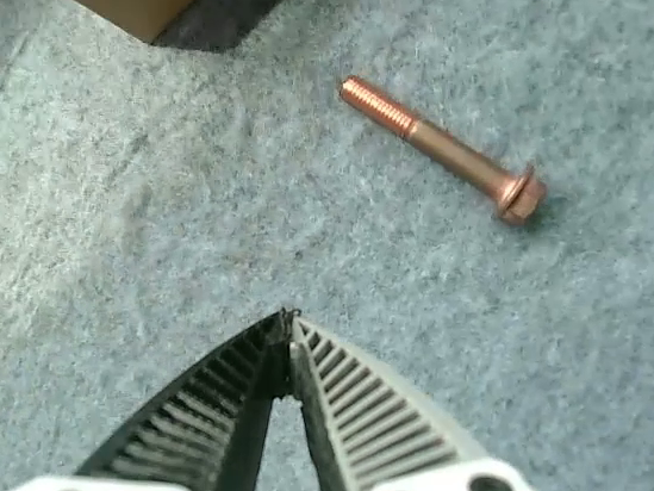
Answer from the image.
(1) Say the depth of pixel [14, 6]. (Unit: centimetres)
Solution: 21.2 centimetres
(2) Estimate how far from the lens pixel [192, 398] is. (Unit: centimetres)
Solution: 9.9 centimetres
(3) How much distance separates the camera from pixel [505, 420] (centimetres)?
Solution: 18.5 centimetres
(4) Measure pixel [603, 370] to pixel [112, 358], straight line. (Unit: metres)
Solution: 0.177 metres
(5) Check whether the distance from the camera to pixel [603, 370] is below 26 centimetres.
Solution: yes
